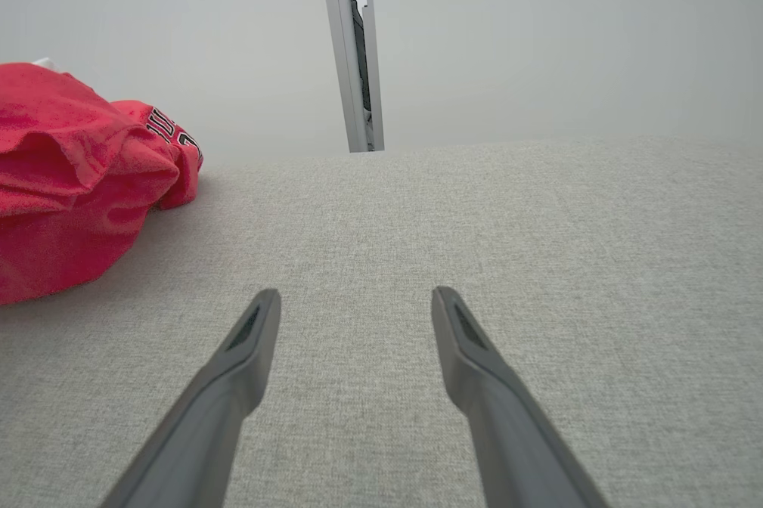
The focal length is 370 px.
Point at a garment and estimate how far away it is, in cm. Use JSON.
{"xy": [23, 200], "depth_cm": 16.3}
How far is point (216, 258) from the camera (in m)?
0.246
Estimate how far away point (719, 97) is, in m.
0.548
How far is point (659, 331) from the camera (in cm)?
16.7
